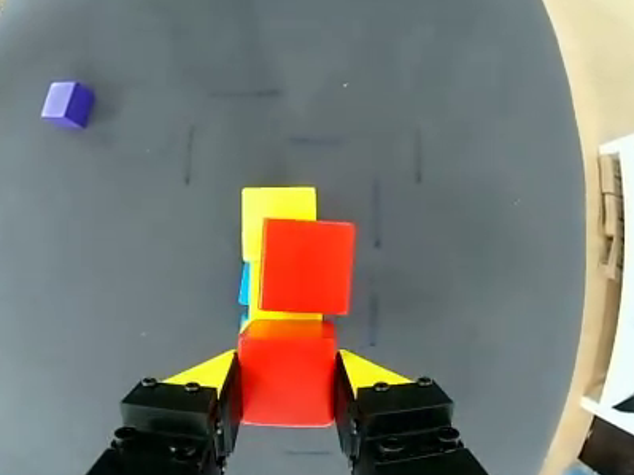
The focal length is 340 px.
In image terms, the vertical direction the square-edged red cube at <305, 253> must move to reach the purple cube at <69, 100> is up.
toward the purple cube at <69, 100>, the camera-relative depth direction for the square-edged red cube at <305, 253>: farther
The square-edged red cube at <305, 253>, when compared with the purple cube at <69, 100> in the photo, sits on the right.
